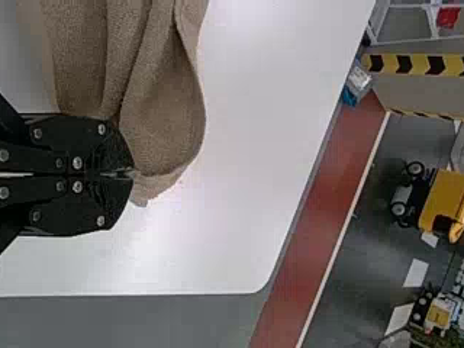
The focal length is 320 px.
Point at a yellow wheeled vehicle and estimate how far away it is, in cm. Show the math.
Position in the image: (432, 202)
Edges: (423, 231), (444, 170)
Span in pixels = √((444 − 423)² + (231 − 170)²) = 65 px
Real span ≈ 74.8 cm
Depth = focal length × real span / span in pixels = 320 × 74.8 / 65 = 368.2 cm
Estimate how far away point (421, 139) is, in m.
4.067
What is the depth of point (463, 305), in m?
12.213
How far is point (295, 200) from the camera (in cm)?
55.4
